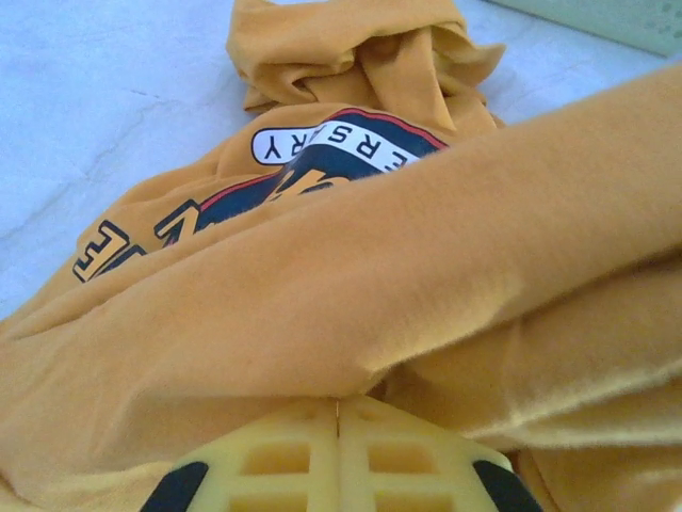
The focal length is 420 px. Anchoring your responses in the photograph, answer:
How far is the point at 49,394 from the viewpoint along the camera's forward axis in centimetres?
11.3

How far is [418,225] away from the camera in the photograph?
0.081 meters

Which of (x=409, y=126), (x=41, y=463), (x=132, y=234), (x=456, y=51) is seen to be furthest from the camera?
(x=456, y=51)

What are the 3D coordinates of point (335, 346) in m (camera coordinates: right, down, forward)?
(0.000, 0.016, 0.077)

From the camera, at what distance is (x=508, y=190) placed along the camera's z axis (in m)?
0.076

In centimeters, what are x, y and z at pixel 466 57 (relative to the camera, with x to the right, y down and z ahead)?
(7.5, -11.4, 23.6)

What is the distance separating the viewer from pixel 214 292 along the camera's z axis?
9.2cm

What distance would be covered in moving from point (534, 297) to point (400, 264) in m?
0.024

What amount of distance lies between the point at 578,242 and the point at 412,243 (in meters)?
0.028

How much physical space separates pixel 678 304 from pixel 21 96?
1.040 ft

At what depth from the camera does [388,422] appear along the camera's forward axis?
72 mm

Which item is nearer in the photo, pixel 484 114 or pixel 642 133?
pixel 642 133

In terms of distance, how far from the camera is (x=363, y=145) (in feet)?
0.622

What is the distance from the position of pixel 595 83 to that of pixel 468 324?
0.365 m

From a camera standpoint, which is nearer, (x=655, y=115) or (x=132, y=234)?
(x=655, y=115)

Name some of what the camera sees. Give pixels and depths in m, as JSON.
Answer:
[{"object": "t-shirt", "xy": [373, 300], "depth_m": 0.076}]

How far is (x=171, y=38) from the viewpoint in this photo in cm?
28.4

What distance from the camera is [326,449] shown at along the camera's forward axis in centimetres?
6.6
